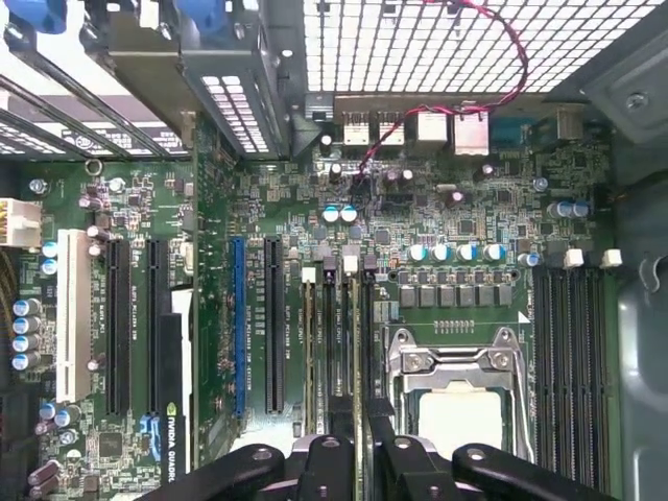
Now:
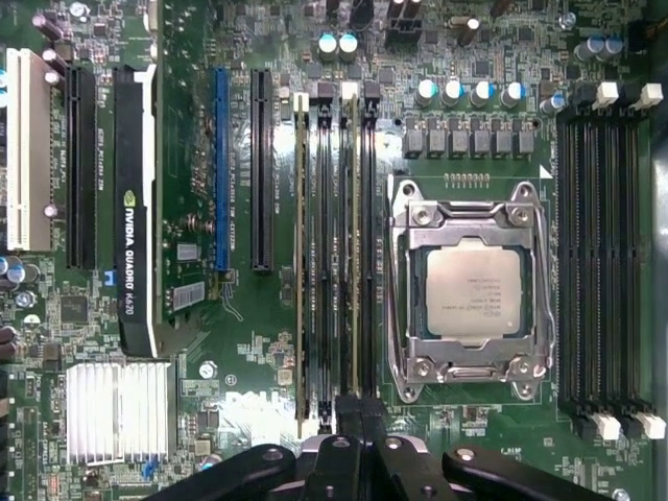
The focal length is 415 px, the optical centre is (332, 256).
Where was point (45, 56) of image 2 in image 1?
[89, 232]
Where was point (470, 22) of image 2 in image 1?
[454, 194]
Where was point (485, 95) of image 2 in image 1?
[469, 257]
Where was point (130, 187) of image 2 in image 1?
[172, 399]
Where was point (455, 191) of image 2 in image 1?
[444, 336]
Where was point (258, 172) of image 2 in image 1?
[271, 328]
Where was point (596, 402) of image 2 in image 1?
out of view
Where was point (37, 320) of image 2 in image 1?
[78, 455]
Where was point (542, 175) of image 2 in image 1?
[520, 320]
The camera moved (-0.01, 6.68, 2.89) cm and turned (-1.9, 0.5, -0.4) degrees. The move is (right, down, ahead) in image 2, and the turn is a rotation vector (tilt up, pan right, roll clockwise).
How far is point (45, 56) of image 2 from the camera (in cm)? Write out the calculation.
Match in image 1: (89, 232)
Lens distortion: small
With the camera's turn undone = (89, 232) rotated by (1.9, -0.5, 0.4) degrees = (84, 216)
Parallax in y = 216 − 56 = 160 px
Pixels from centre = 216 − 256 = -40 px
Depth = (focal length × move down − pixels from centre × move ahead) / parallax = (415 × 6.68 − (-40) × 2.89) / 160 = (2772.2 − (-115.6)) / 160 = 2887.8 / 160 = 18.0 cm
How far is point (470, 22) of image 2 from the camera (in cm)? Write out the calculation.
Match in image 1: (454, 194)
Lens distortion: small
With the camera's turn undone = (454, 194) rotated by (1.9, -0.5, 0.4) degrees = (451, 181)
Parallax in y = 181 − 22 = 159 px
Pixels from centre = 181 − 256 = -75 px
Depth = (focal length × move down − pixels from centre × move ahead) / parallax = (415 × 6.68 − (-75) × 2.89) / 159 = (2772.2 − (-216.75)) / 159 = 2988.95 / 159 = 18.8 cm
